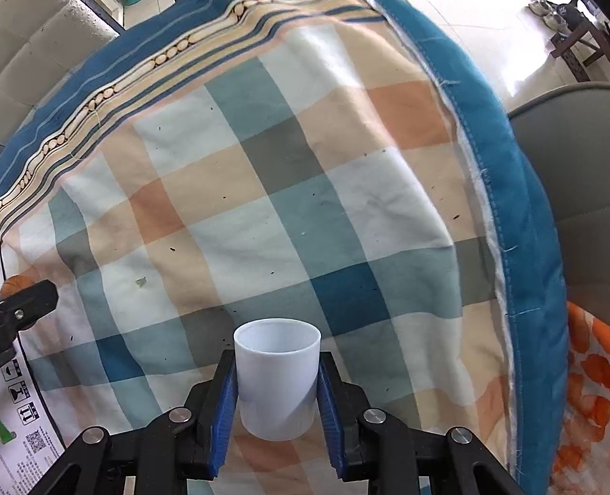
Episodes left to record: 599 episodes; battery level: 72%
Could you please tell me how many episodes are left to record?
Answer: 599 episodes
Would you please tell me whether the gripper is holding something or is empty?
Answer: The gripper is holding something between its two fingers.
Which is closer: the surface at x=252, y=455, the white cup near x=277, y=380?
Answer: the white cup near x=277, y=380
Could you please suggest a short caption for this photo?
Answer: Robot gripper holding a white cup
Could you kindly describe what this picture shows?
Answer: A black gripper with blue-lined fingers holds a plain white cup above a checked cloth with a blue border.
